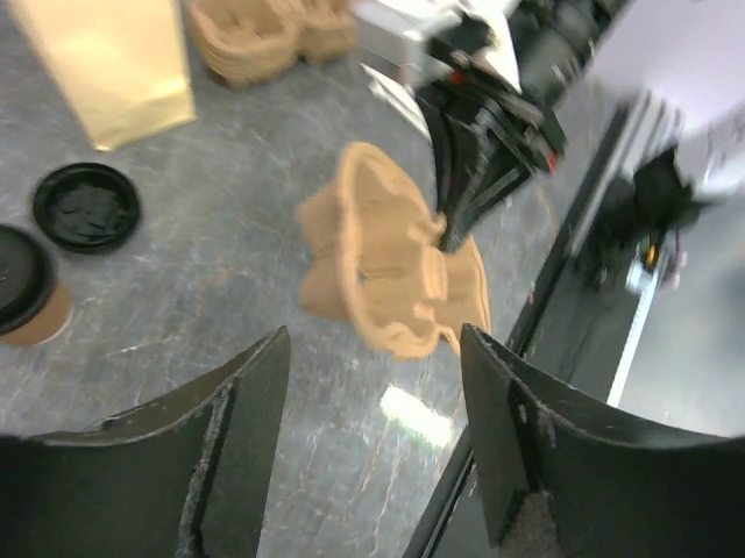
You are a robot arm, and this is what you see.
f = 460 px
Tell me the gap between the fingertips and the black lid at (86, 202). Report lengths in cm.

41.9 cm

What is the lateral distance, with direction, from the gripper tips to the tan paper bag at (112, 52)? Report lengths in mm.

230 mm to the left

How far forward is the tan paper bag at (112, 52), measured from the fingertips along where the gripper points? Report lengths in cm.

32.3 cm

